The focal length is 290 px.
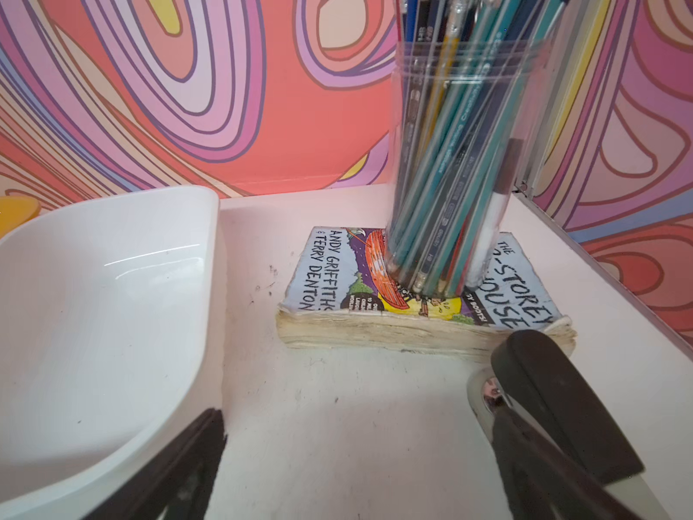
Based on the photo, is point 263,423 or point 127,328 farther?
point 127,328

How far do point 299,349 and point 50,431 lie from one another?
0.155 metres

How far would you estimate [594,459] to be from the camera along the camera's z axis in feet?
0.373

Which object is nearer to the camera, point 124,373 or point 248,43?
point 124,373

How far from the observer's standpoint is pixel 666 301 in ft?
0.896

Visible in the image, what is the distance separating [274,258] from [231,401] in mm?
139

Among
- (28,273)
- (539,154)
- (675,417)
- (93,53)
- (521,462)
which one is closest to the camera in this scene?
(521,462)

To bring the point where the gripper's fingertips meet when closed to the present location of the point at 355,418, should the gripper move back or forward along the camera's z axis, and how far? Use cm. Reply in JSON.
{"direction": "forward", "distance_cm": 8.8}

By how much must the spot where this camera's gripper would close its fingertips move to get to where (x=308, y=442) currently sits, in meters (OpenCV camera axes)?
(-0.024, 0.052, 0.080)

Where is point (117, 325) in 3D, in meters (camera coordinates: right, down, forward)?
(-0.186, 0.050, 0.242)

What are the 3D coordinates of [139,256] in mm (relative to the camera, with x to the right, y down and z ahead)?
(-211, -3, 302)

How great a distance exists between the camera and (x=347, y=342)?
207 millimetres

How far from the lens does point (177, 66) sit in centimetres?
35.2

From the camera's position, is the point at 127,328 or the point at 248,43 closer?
the point at 127,328

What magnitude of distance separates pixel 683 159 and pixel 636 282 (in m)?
0.117

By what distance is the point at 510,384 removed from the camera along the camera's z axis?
146 millimetres

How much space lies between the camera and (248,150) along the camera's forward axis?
411mm

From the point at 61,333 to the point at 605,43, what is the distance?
0.580m

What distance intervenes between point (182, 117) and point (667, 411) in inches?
20.77

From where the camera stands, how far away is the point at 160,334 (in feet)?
0.767

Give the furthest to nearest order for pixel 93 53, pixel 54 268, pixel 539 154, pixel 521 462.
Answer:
1. pixel 539 154
2. pixel 93 53
3. pixel 54 268
4. pixel 521 462

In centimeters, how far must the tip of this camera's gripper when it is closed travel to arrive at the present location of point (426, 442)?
10.1

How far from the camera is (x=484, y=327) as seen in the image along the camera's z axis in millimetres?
191

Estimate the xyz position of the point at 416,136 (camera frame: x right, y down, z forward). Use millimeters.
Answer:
(42, -70, 174)

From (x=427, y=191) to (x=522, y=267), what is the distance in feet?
0.384

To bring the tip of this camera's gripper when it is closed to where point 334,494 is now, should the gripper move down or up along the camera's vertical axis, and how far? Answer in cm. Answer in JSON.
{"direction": "down", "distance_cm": 6.6}

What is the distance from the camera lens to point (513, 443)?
0.082 m
